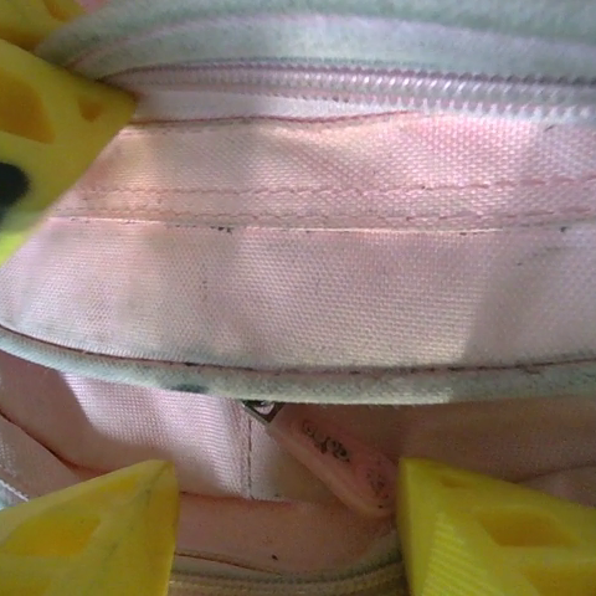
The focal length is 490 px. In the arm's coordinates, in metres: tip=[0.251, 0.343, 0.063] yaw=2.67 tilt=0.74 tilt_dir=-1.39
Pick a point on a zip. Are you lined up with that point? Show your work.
Zip: at (399, 87)
Where the gripper would land, going straight down: (296, 478)
Offset right in the image ≈ 0.030 m
Offset up in the image ≈ 0.062 m
Image right, in the arm's axes = (cos(yaw), sin(yaw)) = (cos(2.67), sin(2.67)) = (-0.891, 0.454)
Image up, in the arm's axes = (-sin(yaw), cos(yaw)) = (-0.454, -0.891)
Move = offset right × image right + offset up × image up = 0.030 × (-0.891, 0.454) + 0.062 × (-0.454, -0.891) = (-0.055, -0.042) m
Goal = tip + move = (0.251, 0.343) + (-0.055, -0.042) = (0.196, 0.301) m
Distance to move = √((-0.055)² + (-0.042)²) = 0.069 m
Lined up (within 0.02 m)? 0.069 ≥ 0.02, so no
